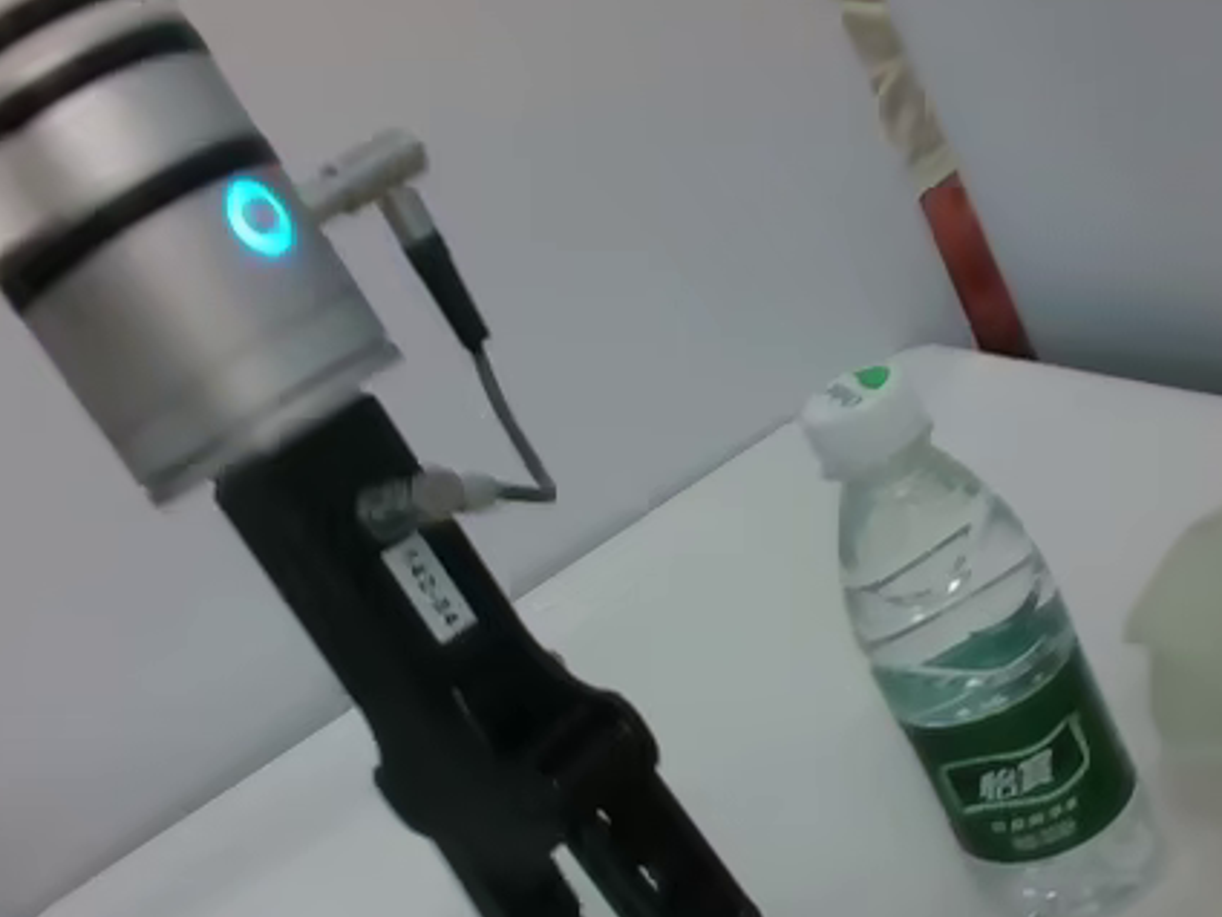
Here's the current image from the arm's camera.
The bottle @ x=958, y=612 is approximately 5.8 centimeters in width.
The distance from the camera to the bottle @ x=958, y=612 is 48.8 centimeters.
